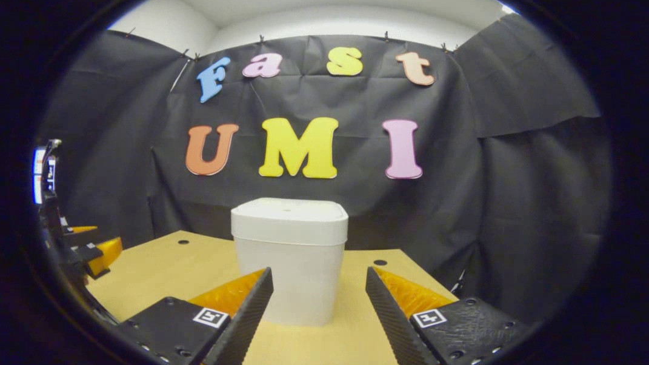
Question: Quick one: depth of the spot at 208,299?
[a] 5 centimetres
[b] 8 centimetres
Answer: b

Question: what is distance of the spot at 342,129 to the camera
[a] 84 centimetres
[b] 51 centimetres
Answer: b

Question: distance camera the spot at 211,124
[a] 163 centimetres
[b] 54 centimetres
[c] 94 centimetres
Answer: b

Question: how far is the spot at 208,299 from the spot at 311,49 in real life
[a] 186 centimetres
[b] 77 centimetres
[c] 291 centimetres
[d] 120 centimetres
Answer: b

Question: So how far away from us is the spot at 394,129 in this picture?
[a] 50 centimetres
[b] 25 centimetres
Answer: a

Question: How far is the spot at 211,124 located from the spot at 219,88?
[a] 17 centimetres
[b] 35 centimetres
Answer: a

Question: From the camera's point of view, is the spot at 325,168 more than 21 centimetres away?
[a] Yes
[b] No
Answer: a

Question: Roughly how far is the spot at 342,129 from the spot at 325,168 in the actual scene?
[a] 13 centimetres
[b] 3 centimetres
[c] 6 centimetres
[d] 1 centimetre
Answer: a

